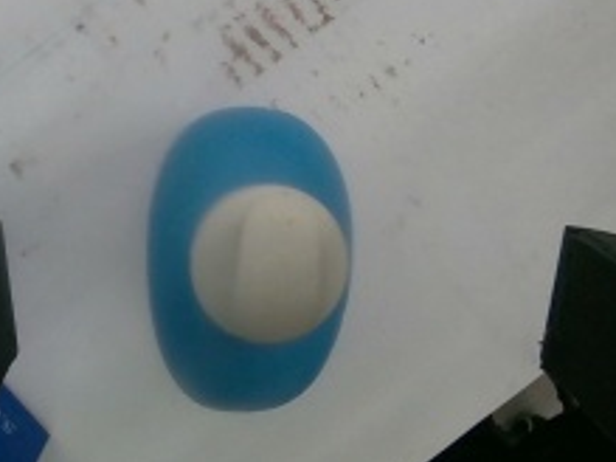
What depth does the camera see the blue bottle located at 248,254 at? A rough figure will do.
119 millimetres.
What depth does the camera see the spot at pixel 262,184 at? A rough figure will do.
127 millimetres.
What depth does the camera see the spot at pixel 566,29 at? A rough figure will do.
338 millimetres.
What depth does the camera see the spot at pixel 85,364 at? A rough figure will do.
304 millimetres.
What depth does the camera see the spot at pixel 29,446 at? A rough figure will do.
278 millimetres.
